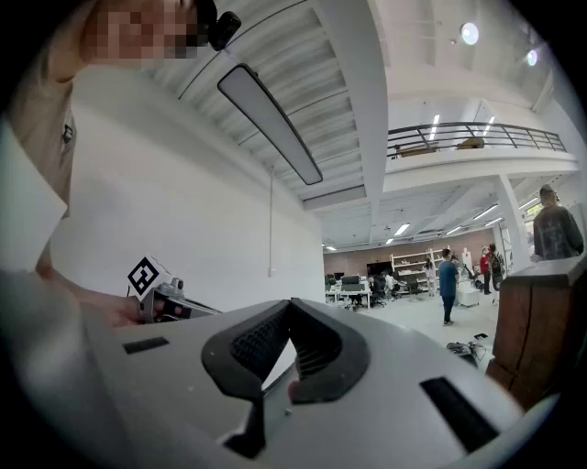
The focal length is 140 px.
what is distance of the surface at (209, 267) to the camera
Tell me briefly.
The camera is 85 cm from the surface at (209, 267).

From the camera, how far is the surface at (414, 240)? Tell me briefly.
About 483 cm.

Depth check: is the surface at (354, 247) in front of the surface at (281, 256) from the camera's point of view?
No.

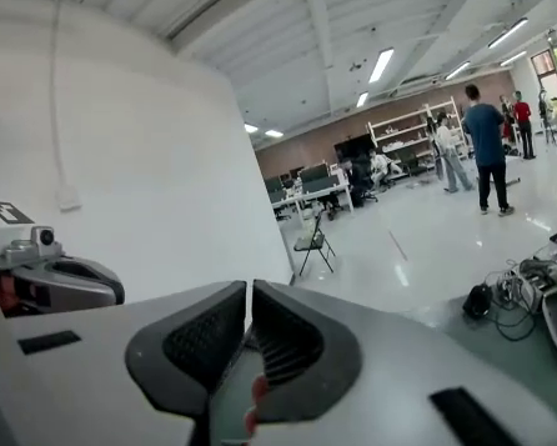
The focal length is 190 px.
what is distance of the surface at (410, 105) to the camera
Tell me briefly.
The camera is 412 cm from the surface at (410, 105).

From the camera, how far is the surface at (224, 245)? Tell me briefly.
About 137 cm.

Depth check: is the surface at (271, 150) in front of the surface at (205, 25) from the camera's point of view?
No.

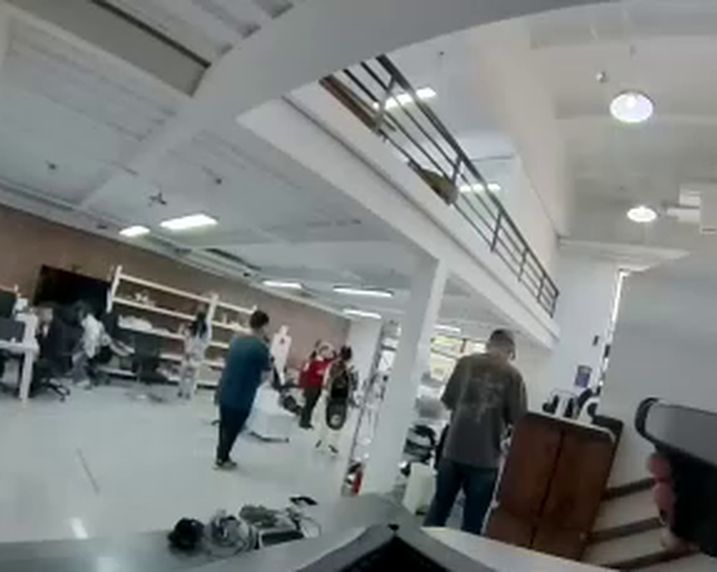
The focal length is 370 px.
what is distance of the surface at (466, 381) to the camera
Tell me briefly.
The camera is 215 cm from the surface at (466, 381).

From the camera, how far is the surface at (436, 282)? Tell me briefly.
About 363 cm.

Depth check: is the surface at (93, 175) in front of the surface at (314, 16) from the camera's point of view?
No.

